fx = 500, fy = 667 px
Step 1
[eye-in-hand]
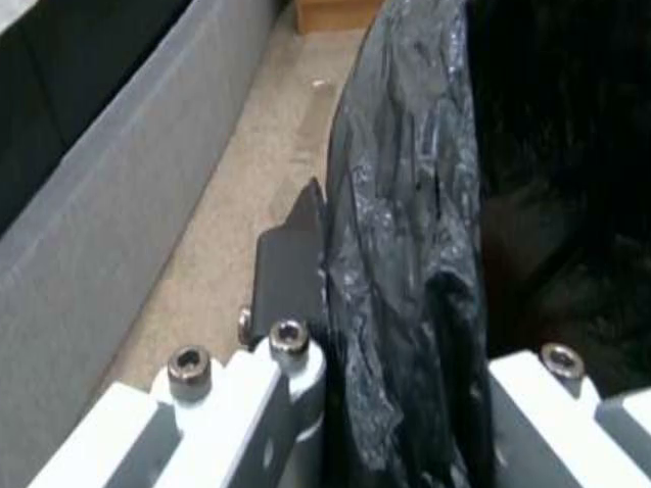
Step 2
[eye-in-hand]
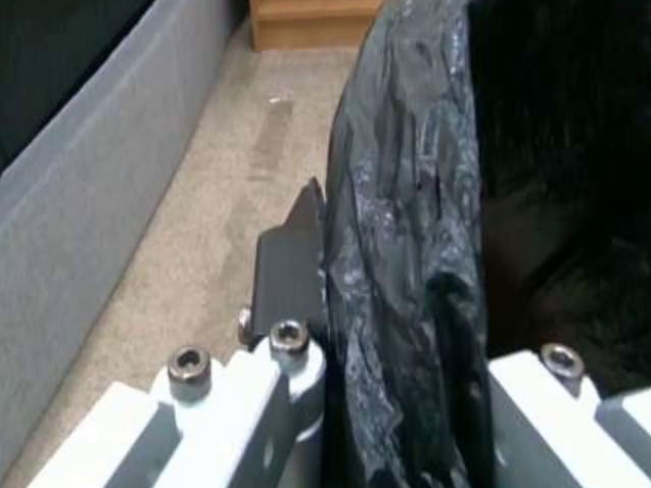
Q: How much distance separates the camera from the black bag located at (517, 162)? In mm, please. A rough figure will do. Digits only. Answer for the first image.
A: 196
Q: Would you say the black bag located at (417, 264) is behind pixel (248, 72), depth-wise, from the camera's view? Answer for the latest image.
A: no
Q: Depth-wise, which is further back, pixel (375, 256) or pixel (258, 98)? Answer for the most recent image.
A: pixel (258, 98)
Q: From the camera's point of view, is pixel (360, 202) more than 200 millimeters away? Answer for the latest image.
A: no
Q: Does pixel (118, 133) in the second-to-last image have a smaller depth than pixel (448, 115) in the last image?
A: no
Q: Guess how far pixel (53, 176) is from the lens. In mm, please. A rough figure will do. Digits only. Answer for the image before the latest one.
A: 521
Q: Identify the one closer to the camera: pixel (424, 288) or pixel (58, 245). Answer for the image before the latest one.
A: pixel (424, 288)
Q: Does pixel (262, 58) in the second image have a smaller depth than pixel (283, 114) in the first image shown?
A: no
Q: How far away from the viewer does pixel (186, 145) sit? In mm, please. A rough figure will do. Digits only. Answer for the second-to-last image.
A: 730
